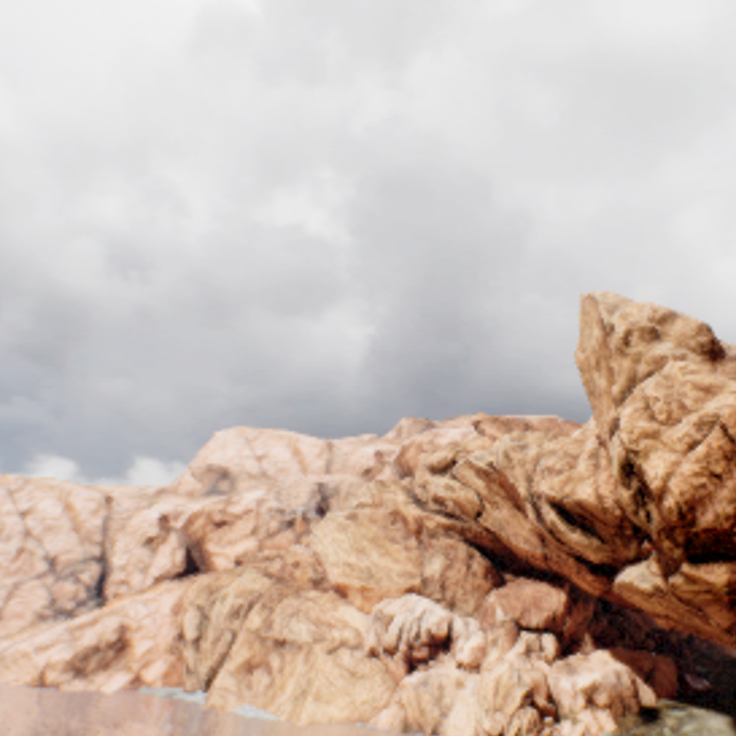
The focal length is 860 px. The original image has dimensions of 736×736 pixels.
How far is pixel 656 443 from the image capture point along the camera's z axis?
64306 mm

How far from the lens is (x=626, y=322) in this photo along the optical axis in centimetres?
7347

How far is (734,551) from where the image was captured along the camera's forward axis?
61331 millimetres

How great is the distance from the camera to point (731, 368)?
73.5 metres

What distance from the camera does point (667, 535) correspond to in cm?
6482

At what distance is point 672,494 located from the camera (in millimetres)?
61690

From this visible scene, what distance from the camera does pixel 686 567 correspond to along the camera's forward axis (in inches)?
2487
